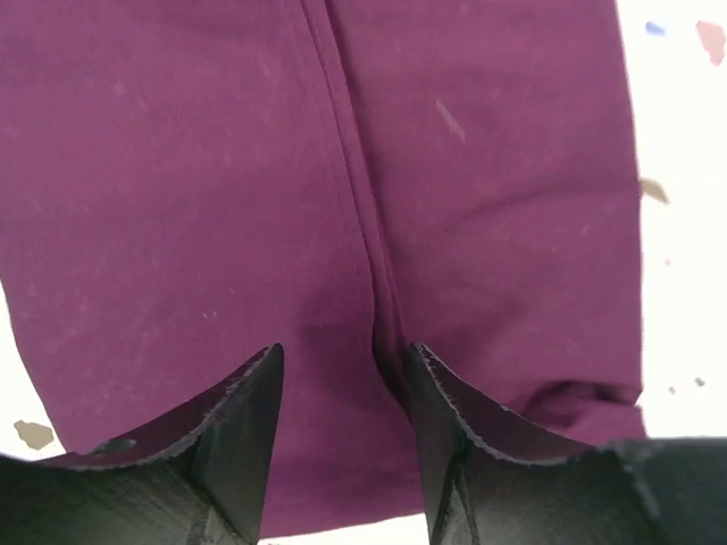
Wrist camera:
The depth of point (424, 177) is 6.5 in.
By my estimate, point (141, 385) is 7.4 in from the camera.
Point (78, 87) sits 6.7 in from the camera.
